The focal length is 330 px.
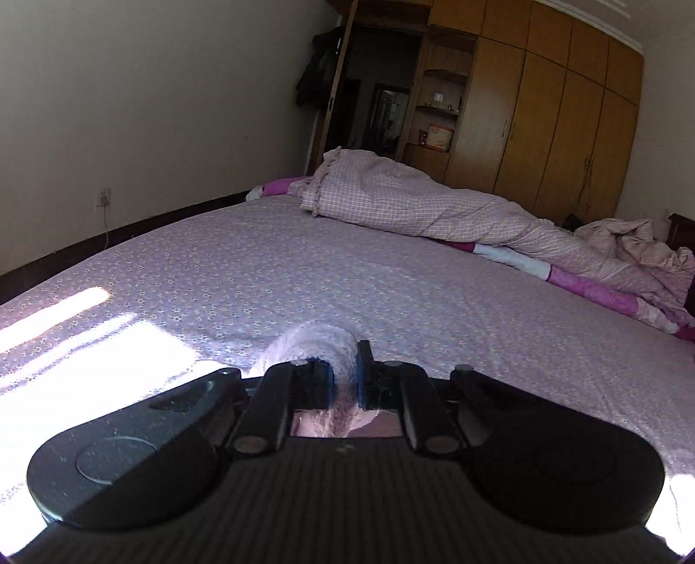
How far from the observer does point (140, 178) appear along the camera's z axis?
55.57 inches

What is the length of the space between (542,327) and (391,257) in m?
0.379

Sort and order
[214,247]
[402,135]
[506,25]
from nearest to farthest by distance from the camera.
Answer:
[214,247], [506,25], [402,135]

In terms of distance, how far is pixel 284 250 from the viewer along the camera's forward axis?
0.652 meters

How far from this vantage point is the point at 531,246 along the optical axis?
93.1cm

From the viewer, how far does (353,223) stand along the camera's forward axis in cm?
91.9

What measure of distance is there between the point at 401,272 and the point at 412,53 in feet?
10.677

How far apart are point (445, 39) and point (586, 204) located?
6.201ft

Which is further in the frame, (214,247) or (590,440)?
(214,247)

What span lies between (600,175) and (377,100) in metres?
2.376

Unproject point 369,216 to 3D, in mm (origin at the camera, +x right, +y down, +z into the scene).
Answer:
(61, -157, 898)

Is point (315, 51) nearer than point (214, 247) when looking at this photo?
No

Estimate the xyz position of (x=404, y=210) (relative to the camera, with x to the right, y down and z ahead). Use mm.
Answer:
(163, -178, 914)

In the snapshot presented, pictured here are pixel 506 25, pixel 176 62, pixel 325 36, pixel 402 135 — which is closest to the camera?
pixel 176 62

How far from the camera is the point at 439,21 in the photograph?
78.71 inches

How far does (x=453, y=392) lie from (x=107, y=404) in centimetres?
31.4

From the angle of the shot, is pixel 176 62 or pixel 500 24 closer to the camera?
pixel 176 62

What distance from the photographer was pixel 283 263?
1.953 ft

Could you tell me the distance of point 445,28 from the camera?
206.1cm

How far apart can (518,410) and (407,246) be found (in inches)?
31.71

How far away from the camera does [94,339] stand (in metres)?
0.296

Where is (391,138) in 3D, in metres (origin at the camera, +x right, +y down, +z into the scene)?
(0.472, -1.432, 3.252)

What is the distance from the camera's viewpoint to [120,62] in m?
0.972
